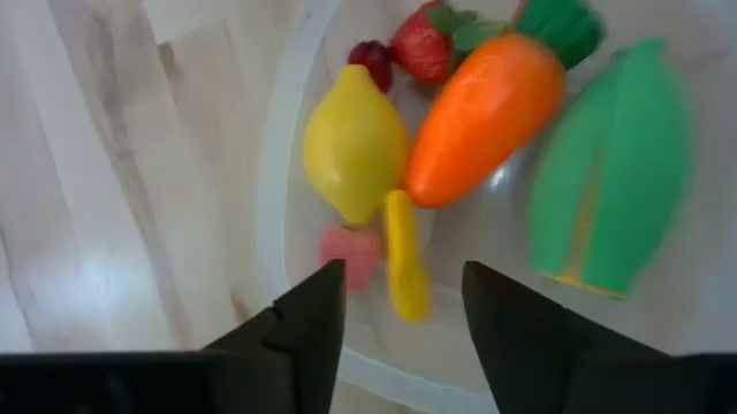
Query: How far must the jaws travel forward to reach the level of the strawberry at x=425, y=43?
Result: The strawberry at x=425, y=43 is 10.8 centimeters ahead.
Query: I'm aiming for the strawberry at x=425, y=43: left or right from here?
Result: Pretty sure it's right.
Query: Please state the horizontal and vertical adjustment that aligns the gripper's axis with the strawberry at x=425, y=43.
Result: The gripper should go 1.6 centimeters right and 7.1 centimeters up.
